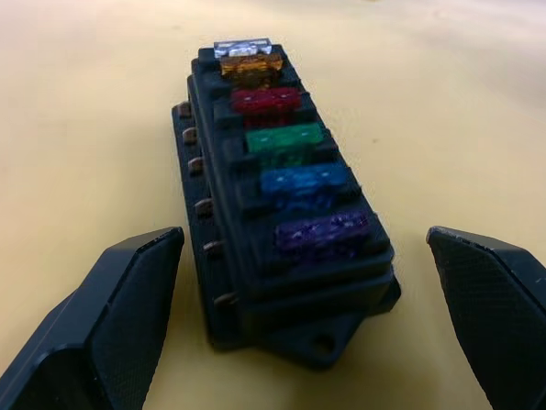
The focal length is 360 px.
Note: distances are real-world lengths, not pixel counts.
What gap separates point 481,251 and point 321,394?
0.163ft

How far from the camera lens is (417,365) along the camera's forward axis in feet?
0.30

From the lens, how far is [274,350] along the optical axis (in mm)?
89

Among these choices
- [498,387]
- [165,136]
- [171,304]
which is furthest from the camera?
[165,136]

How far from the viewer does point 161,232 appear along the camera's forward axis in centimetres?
9.5

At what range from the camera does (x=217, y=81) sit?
0.398ft

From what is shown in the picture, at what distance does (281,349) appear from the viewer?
0.09m

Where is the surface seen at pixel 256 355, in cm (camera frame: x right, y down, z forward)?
(-0.4, 3.8, 9.2)

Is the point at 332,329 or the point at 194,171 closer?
the point at 332,329

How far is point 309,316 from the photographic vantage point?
84mm

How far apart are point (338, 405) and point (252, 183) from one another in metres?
0.06

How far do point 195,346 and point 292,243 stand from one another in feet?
0.13

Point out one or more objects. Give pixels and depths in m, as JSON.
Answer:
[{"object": "black fuse box", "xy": [253, 265], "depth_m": 0.079}]

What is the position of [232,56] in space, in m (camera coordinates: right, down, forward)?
(-0.014, -0.051, 0.124)

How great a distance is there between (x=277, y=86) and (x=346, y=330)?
81mm

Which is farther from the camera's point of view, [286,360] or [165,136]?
[165,136]

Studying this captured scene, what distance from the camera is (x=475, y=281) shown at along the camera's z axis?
80 mm

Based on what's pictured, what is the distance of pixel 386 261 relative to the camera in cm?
8.2
